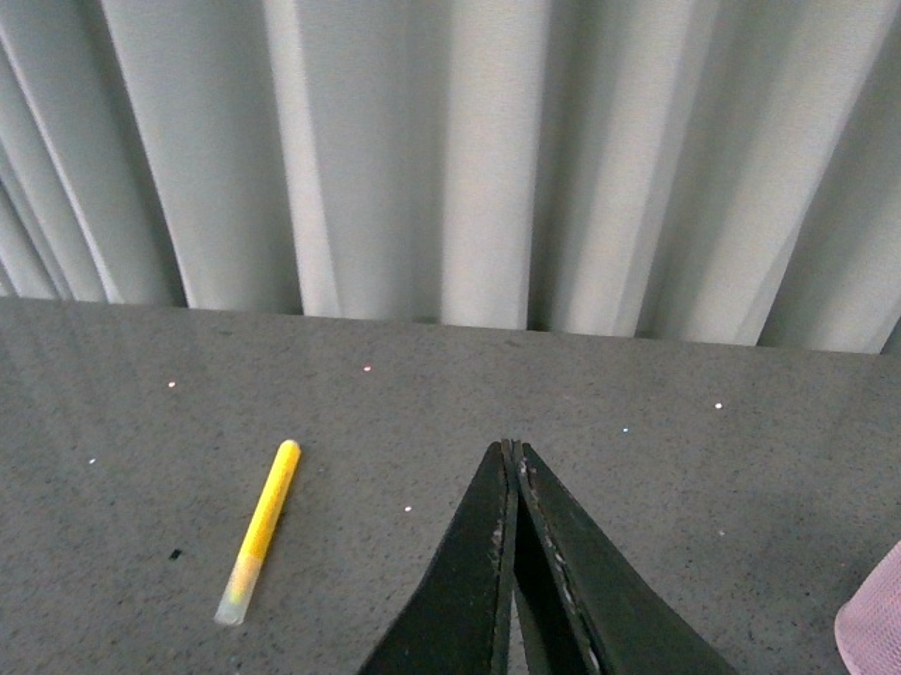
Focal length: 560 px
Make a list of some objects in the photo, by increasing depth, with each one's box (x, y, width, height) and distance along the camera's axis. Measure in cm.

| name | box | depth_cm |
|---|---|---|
| yellow marker | [214, 440, 87, 186] | 31.3 |
| gray curtain | [0, 0, 901, 353] | 51.0 |

